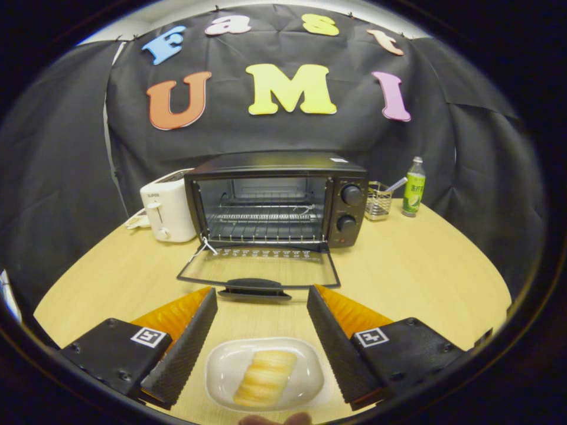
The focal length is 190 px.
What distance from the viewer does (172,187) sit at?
348 mm

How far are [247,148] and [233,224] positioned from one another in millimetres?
383

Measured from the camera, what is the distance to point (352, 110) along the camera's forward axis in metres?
0.62

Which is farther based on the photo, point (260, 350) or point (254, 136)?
point (254, 136)

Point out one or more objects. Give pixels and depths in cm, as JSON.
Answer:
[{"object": "desk", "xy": [413, 271], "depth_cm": 30.4}]

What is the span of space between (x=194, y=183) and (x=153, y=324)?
11.51 inches

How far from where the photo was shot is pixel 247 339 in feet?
0.66

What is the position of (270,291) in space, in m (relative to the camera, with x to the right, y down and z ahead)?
(-0.016, 0.128, 0.252)

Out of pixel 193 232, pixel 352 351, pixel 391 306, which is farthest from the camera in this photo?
pixel 193 232

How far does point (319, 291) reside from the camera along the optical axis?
13.3cm

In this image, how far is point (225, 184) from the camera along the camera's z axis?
0.48 meters

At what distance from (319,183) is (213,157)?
470mm

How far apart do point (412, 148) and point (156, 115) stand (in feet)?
3.66

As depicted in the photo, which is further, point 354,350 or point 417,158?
point 417,158

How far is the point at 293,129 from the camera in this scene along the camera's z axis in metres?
0.65

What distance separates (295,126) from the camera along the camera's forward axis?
64.5 cm

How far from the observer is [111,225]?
63.9 centimetres

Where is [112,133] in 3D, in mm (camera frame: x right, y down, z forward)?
(-786, -451, 559)
